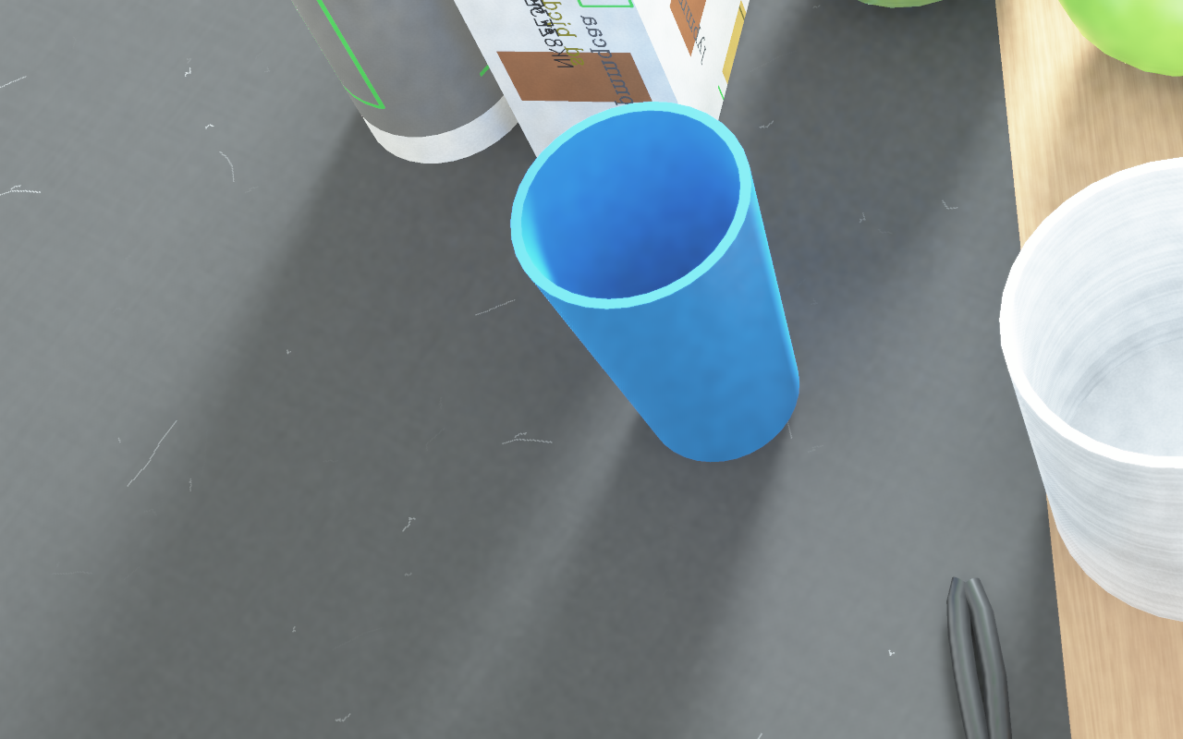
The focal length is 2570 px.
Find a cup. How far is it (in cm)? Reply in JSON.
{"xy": [642, 236], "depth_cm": 74.2}
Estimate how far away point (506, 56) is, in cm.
78.9
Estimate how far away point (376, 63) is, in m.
0.807
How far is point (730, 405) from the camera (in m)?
0.729
